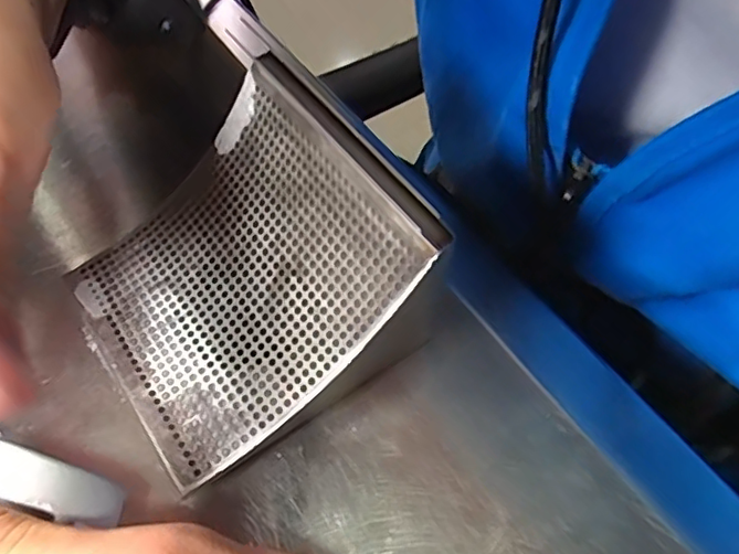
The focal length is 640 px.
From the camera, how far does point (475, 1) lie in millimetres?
278

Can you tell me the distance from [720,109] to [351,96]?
1.364 feet

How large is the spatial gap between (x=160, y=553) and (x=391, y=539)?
9.7cm

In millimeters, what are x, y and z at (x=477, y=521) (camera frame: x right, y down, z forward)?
(32, 74, 195)

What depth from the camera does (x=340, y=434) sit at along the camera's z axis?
208mm

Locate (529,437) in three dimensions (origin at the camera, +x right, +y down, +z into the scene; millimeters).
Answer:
(51, 52, 209)

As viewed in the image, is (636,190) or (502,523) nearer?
(502,523)

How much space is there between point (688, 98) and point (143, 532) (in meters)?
0.212

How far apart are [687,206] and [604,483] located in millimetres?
94

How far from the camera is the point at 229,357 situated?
0.209 metres

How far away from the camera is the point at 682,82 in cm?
22.2

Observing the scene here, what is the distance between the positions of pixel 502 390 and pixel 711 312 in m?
0.094

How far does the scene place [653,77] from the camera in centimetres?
23.1

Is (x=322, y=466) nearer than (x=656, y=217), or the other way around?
(x=322, y=466)

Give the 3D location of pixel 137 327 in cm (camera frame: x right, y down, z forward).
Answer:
(-8.0, 1.7, 21.8)

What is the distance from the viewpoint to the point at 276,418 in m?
0.198

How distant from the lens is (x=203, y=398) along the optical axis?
0.668 ft

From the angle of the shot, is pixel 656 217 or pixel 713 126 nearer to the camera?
pixel 713 126

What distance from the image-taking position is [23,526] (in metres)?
0.116

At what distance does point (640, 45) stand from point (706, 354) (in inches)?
4.84

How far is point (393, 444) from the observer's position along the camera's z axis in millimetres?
207
